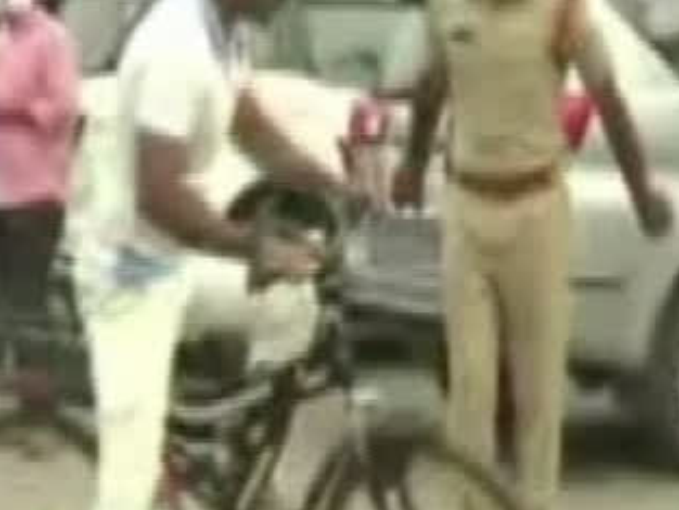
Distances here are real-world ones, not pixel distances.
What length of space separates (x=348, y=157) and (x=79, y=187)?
4.18m

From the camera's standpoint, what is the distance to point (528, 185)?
8506mm

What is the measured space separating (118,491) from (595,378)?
4.78 meters

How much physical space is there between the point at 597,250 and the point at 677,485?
882 mm

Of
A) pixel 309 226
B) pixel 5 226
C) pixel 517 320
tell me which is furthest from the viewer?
pixel 5 226

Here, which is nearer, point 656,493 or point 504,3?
point 504,3

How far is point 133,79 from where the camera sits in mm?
6942

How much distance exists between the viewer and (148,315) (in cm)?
704

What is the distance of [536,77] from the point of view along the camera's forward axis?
27.9 ft

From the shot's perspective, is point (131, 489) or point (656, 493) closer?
point (131, 489)

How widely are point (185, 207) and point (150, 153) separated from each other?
137mm

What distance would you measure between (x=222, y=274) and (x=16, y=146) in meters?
6.36

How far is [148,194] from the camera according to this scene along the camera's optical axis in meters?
6.89

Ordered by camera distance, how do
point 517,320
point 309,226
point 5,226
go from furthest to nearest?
point 5,226 > point 517,320 > point 309,226

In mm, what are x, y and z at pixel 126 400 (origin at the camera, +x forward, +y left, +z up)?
(7041, 448, -306)

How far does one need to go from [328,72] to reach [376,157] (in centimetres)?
204

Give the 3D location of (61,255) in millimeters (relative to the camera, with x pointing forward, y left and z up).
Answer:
(13249, 1100, 0)

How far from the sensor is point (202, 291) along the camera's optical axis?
23.6 ft

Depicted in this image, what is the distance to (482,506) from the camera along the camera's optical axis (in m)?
7.01

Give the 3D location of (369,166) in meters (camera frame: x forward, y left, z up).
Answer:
(11.78, -0.11, 0.31)

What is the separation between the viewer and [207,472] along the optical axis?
732cm

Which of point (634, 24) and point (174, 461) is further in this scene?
point (634, 24)

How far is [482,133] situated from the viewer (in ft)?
28.1
